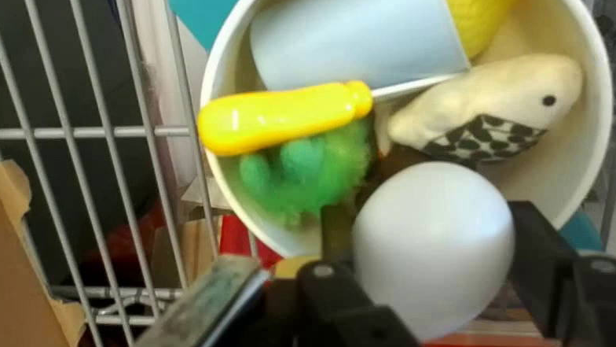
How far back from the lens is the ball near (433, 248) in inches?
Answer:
The z-distance from the camera to the ball near (433, 248) is 5.7 inches.
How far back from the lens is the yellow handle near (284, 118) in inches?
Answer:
The z-distance from the camera to the yellow handle near (284, 118) is 6.8 inches.
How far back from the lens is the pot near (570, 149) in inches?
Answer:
The z-distance from the camera to the pot near (570, 149) is 7.2 inches.
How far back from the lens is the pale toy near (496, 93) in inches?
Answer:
The z-distance from the camera to the pale toy near (496, 93) is 6.9 inches.
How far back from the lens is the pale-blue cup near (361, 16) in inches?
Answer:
The z-distance from the camera to the pale-blue cup near (361, 16) is 6.9 inches.
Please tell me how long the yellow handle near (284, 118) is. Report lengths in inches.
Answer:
A ruler laid along the yellow handle near (284, 118) would read about 2.2 inches.
